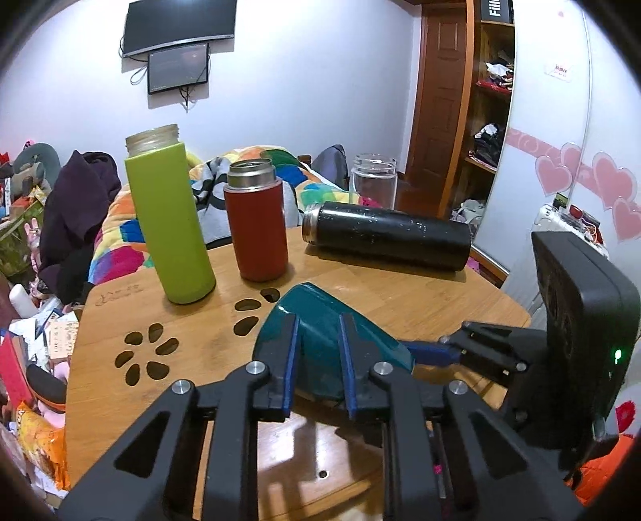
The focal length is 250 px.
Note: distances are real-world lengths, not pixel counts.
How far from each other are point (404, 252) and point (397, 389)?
0.232m

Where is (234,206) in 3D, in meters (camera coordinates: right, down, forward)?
(-0.084, -0.050, 0.225)

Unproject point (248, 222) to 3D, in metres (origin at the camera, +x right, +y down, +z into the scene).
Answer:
(-0.071, -0.036, 0.233)

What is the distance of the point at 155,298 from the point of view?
0.245 m

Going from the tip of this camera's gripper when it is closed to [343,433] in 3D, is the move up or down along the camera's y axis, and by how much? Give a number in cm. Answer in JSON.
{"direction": "down", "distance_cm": 8.8}

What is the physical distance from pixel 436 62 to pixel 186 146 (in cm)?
230.1

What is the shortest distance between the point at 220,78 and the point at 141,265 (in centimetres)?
147.8

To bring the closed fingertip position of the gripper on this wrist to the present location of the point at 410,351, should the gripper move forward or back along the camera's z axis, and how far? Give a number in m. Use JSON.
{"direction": "forward", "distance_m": 0.027}

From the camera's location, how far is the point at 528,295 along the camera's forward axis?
713mm

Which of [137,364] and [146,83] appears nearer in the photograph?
[137,364]

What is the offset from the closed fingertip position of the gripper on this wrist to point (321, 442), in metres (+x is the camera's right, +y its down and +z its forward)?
(0.001, 0.091, 0.005)

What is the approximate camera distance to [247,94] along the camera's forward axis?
138.5 centimetres

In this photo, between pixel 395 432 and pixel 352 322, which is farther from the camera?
pixel 352 322

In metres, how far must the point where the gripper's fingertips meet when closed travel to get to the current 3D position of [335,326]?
0.011

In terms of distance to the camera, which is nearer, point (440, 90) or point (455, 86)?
point (455, 86)

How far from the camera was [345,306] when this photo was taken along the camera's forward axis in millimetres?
151

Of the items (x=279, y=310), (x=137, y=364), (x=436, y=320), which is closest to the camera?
(x=279, y=310)

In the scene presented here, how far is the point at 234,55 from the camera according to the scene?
3.795ft

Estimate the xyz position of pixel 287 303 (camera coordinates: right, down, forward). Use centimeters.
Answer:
(-2.0, 2.7, 14.7)

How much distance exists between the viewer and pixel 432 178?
2204 mm

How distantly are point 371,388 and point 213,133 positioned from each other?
1.808 metres

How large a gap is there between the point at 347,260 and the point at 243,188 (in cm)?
15.9

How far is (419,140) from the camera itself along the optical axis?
2.169m

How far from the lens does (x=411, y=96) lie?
2001mm

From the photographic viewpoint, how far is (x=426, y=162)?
2.209m

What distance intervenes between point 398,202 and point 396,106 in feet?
3.305

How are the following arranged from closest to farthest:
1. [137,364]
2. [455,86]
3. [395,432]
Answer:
[395,432] < [137,364] < [455,86]
